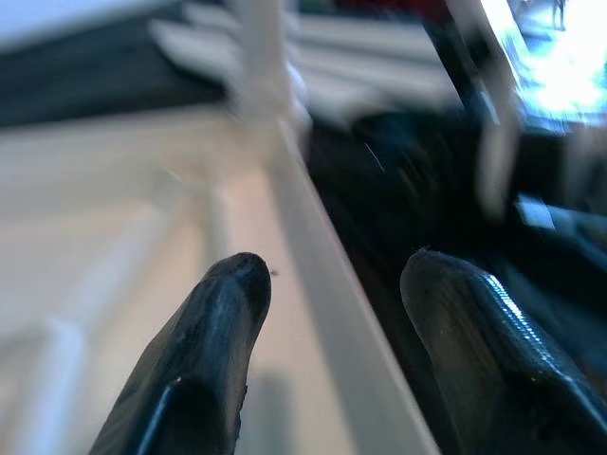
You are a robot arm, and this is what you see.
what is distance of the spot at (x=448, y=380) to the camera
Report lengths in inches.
about 3.1 inches
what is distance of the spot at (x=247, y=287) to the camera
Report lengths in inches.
about 3.3 inches
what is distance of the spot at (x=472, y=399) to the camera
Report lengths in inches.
about 2.7 inches
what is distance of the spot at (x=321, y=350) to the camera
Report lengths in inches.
about 6.4 inches
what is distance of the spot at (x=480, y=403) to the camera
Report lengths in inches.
about 2.6 inches
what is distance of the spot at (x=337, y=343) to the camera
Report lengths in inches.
about 6.5 inches
